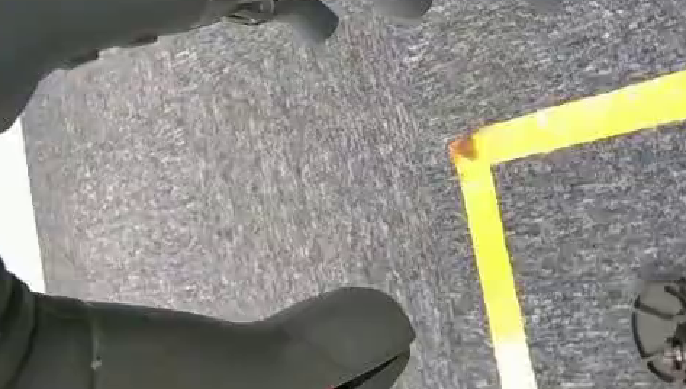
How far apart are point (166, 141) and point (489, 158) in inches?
23.82

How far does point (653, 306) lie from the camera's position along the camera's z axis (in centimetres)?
57.4

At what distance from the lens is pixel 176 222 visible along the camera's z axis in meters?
1.08

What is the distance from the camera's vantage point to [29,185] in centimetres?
142.3

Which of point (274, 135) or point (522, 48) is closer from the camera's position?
point (522, 48)

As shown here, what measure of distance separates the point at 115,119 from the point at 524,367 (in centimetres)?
85.0

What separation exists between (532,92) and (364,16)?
0.25 meters

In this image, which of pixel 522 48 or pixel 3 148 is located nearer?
pixel 522 48

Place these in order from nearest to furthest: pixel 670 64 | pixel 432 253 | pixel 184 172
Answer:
pixel 670 64
pixel 432 253
pixel 184 172

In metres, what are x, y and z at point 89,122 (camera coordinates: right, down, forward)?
(-0.481, -0.140, 1.235)

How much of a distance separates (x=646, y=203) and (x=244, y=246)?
592mm

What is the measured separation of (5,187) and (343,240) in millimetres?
944

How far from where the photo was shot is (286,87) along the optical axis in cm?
88.0

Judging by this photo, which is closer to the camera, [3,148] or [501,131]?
[501,131]

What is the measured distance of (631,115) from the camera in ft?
1.89

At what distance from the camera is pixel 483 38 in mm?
672

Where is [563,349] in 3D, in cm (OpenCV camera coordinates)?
(23.5, 16.4, 65.3)

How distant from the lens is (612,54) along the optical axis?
1.906ft

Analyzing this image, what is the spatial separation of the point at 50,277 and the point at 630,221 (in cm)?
120.8

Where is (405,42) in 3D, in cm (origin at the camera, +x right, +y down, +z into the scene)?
(7.7, -18.5, 74.3)

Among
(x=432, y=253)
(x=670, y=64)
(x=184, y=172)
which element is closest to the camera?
(x=670, y=64)

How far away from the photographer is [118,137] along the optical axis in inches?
46.18

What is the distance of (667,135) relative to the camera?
556 mm
